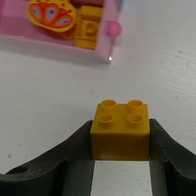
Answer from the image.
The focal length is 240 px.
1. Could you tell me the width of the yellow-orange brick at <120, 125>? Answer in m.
About 0.032 m.
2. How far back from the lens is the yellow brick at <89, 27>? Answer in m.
About 0.296 m.
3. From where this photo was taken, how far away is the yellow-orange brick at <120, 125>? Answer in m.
About 0.127 m.
